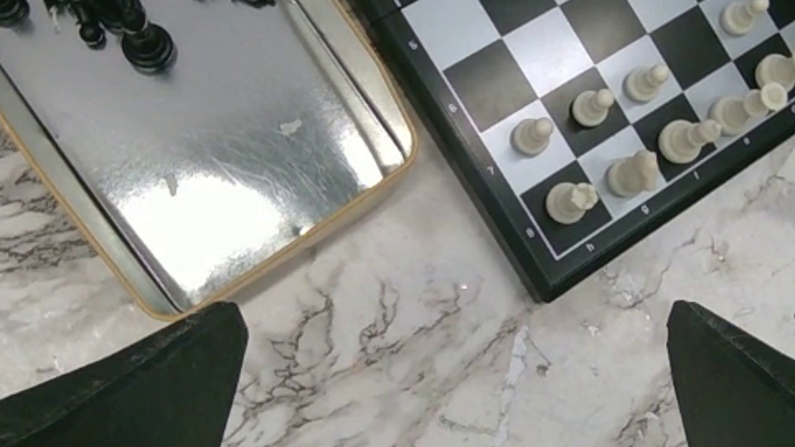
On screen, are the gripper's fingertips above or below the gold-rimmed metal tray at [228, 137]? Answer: Below.
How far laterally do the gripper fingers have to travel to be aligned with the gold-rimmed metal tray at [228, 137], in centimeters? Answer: 10.1 centimeters to the left.
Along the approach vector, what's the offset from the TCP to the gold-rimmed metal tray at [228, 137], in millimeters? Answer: 141 millimeters.
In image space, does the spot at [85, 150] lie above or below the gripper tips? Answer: Above.
